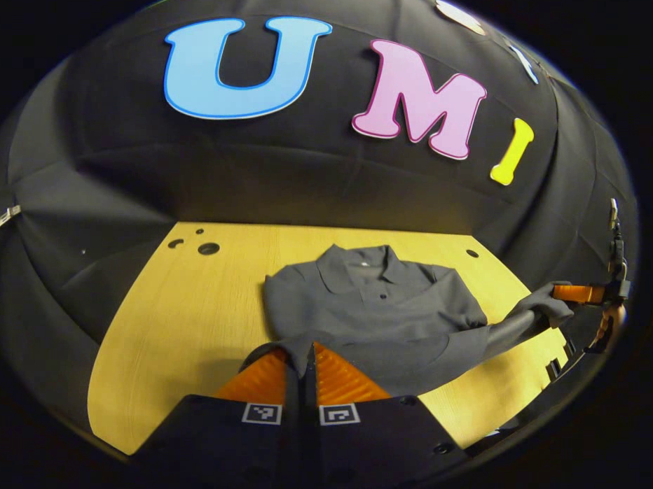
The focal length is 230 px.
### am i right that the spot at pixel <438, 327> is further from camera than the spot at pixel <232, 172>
no

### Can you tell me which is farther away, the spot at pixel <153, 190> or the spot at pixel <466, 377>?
spot at pixel <153, 190>

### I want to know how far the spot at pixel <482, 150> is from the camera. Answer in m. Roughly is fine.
0.49

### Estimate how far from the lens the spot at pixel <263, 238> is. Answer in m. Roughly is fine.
0.55

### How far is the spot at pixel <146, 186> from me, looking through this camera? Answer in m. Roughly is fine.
0.39

